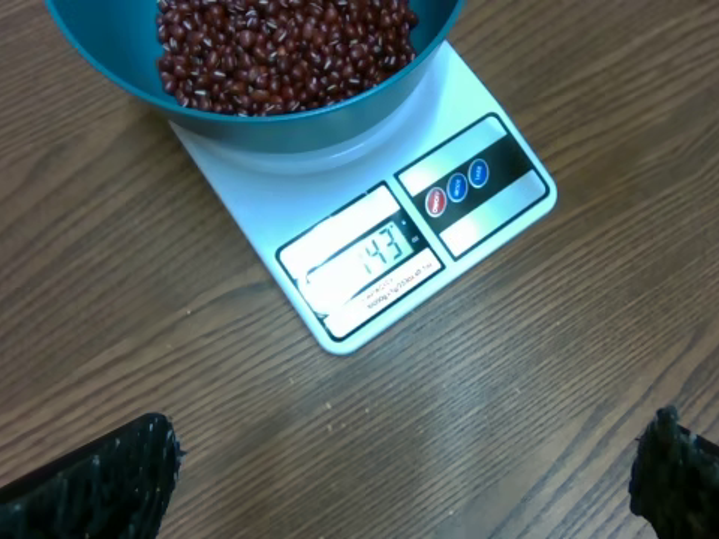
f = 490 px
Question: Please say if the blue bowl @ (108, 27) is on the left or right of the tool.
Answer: left

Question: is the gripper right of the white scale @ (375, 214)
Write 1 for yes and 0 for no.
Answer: 1

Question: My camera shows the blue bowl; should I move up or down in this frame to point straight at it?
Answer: up

